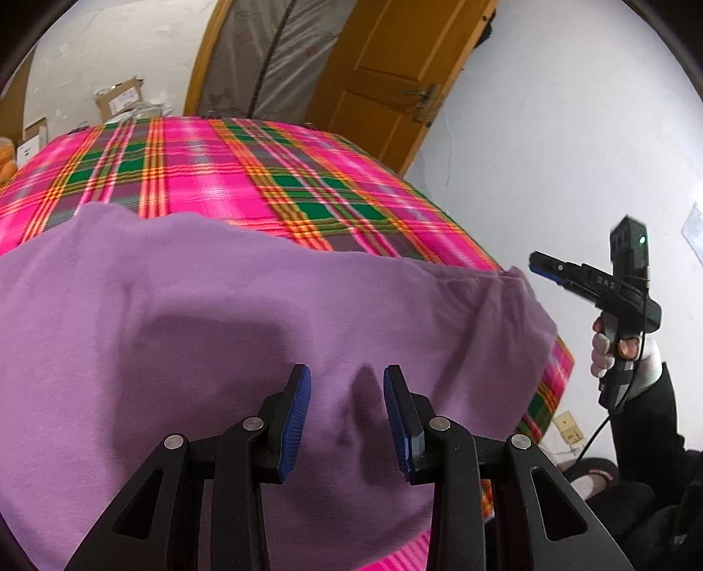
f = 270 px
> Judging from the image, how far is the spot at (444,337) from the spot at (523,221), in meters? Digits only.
0.924
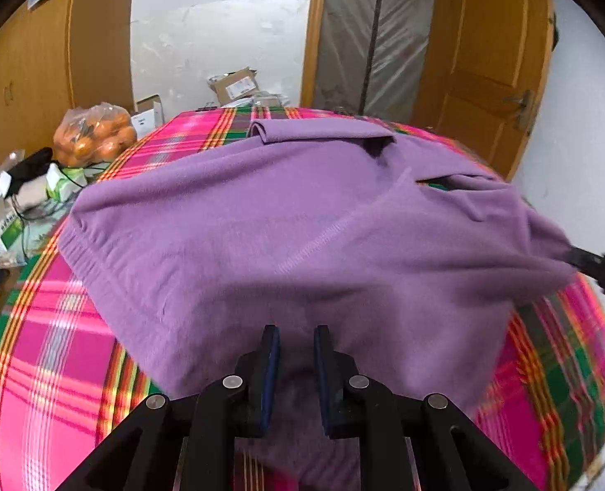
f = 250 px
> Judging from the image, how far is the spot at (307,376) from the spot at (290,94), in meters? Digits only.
1.405
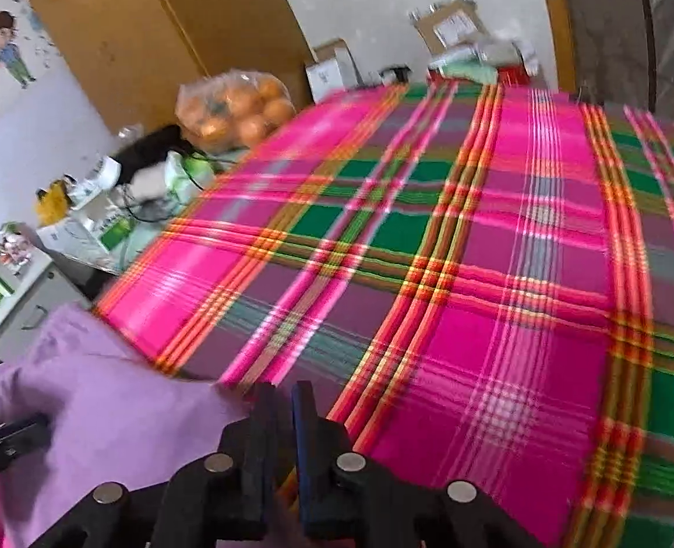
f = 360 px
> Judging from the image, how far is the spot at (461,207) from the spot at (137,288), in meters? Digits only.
0.299
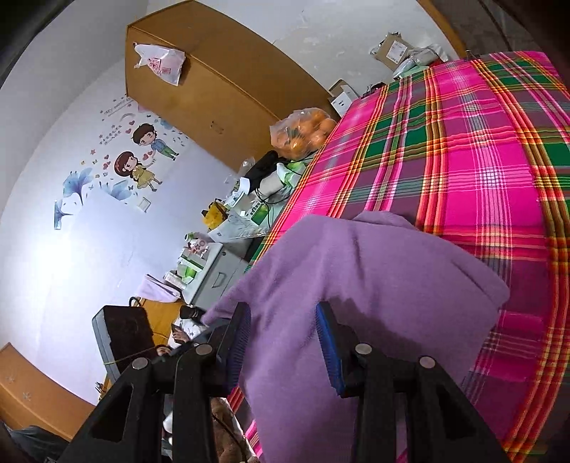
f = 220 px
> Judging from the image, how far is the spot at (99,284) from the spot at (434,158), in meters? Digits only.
1.805
